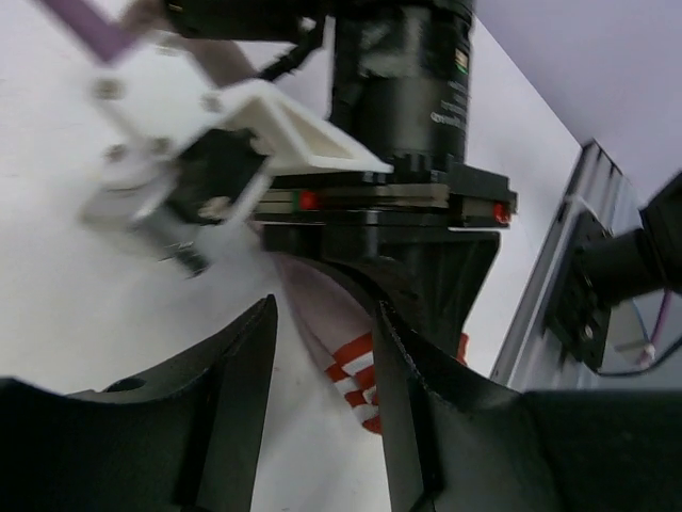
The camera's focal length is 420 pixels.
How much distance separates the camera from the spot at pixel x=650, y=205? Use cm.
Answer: 35.8
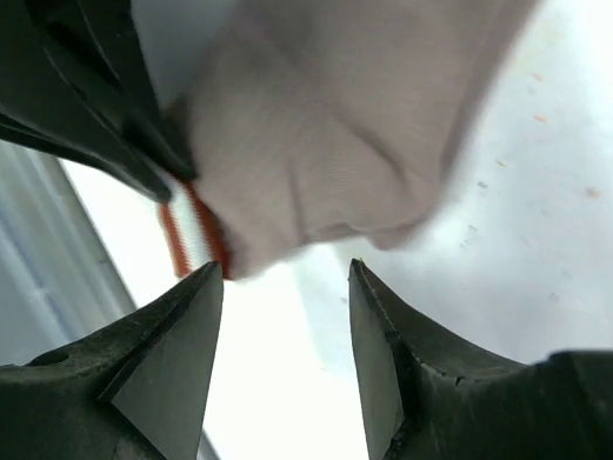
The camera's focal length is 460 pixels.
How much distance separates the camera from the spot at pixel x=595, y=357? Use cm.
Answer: 3.4
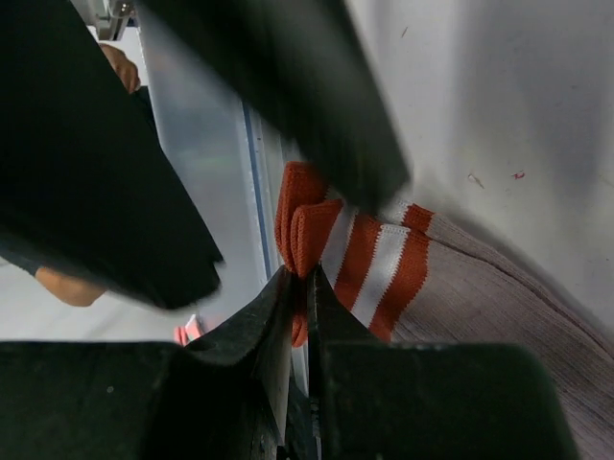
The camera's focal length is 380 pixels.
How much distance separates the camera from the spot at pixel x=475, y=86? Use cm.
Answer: 11.2
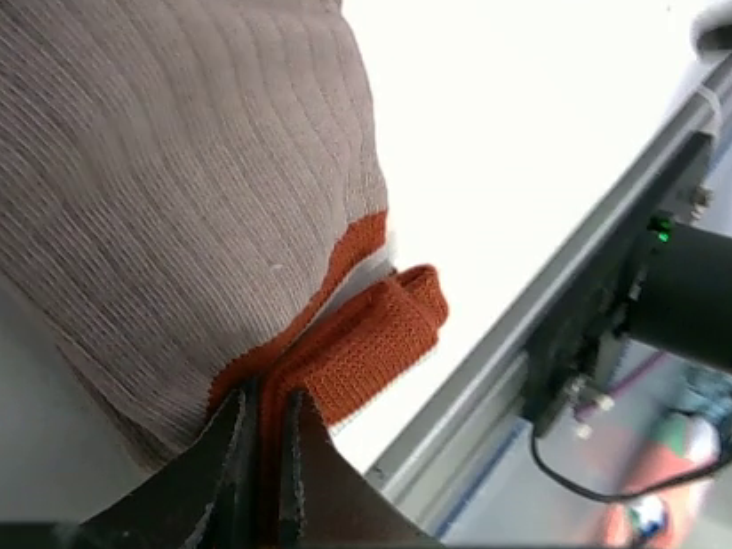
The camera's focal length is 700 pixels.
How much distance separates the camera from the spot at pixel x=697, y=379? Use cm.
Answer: 74.9
